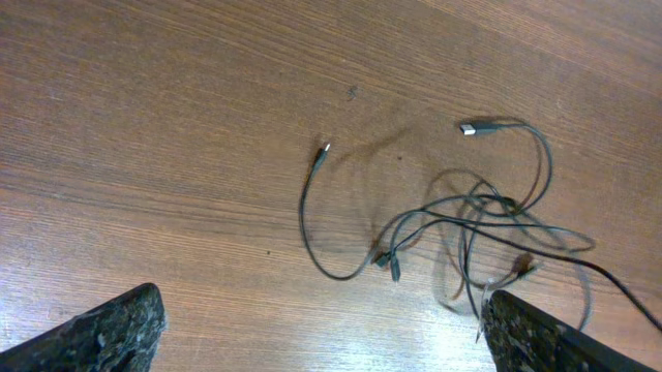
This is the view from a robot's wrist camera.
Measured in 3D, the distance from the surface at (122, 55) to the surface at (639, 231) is twenty-six inches.
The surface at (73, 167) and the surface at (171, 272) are five inches apart.
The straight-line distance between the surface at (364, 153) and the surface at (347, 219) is three inches.
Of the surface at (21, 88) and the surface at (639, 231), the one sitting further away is the surface at (639, 231).
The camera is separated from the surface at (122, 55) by eleven inches.
